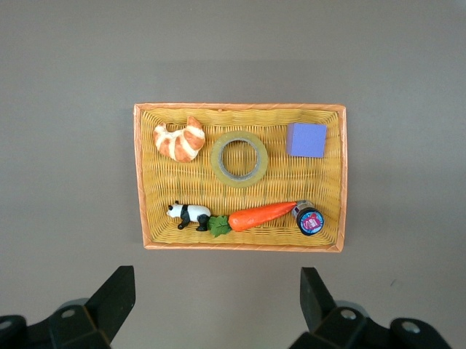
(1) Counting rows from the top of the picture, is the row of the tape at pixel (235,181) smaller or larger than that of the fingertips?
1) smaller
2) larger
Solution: 1)
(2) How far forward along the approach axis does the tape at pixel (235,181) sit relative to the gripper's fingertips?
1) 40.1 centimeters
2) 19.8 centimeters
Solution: 1)
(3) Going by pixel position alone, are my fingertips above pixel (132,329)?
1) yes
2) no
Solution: 1)
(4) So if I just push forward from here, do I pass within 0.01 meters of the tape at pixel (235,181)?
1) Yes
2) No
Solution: 2)
